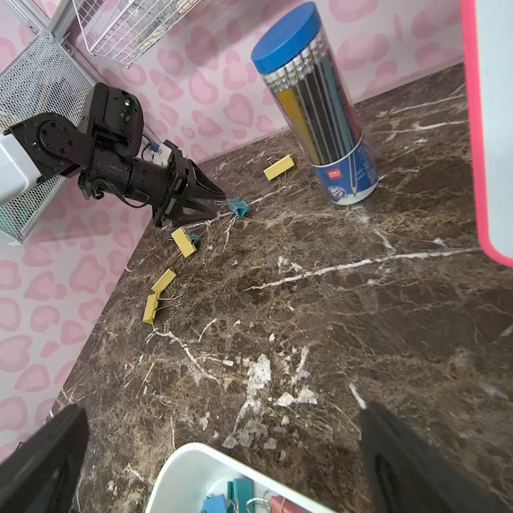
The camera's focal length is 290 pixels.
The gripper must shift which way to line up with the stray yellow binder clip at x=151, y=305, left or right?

Left.

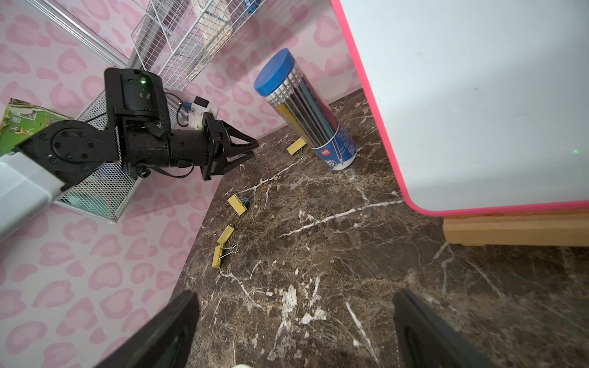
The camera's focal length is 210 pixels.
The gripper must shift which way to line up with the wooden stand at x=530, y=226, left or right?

Right.

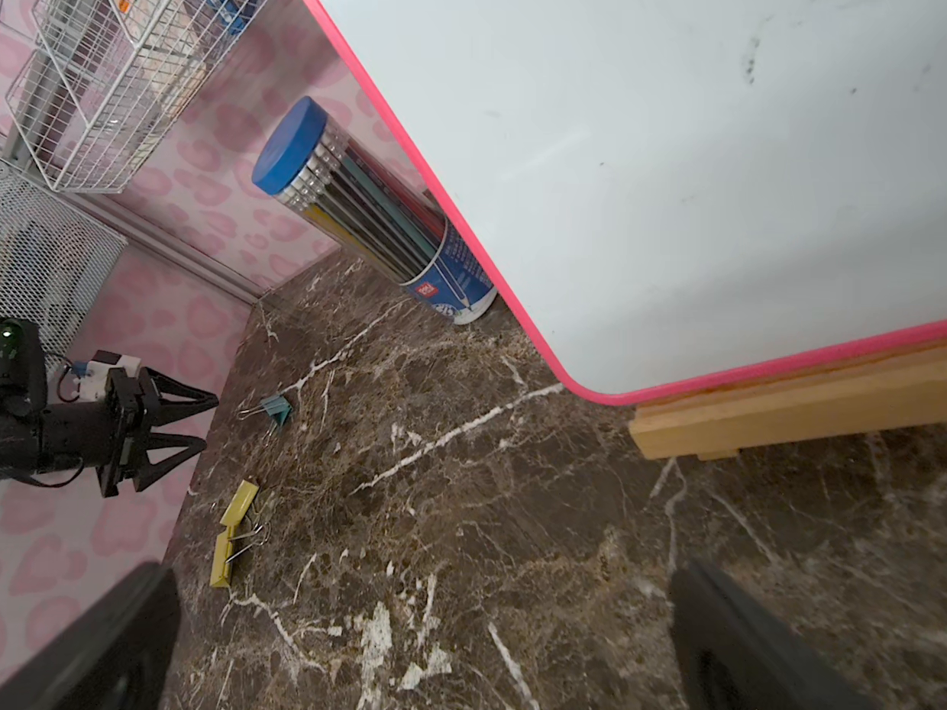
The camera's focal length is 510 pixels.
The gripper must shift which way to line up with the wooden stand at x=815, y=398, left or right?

Right.

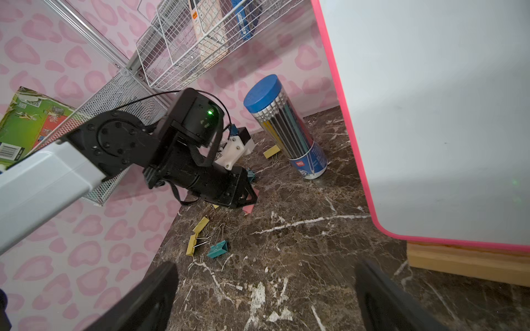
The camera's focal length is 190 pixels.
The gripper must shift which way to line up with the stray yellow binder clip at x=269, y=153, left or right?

Right.

